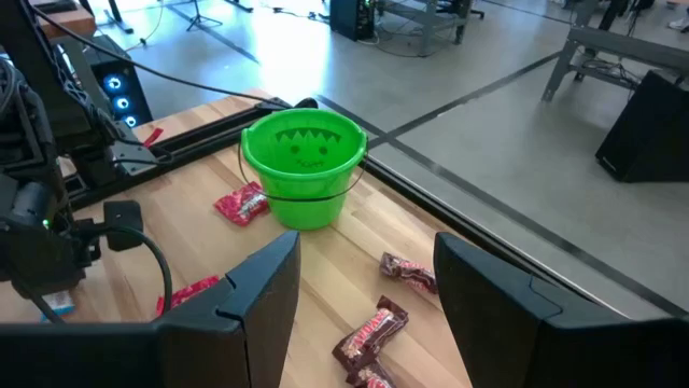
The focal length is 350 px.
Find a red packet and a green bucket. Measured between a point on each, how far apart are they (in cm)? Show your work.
Red packet: pixel (240, 205), depth ≈ 55.6 cm
Green bucket: pixel (305, 143), depth ≈ 56.2 cm
Gap across the image ≈ 14.1 cm
Depth gap = 56.2 - 55.6 = 0.6 cm
Distance = √(gap across the image² + depth gap²) = √(14.1² + 0.6²) = 14.1 cm
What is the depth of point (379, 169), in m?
0.629
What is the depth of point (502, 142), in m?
2.286
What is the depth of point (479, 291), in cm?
8.0
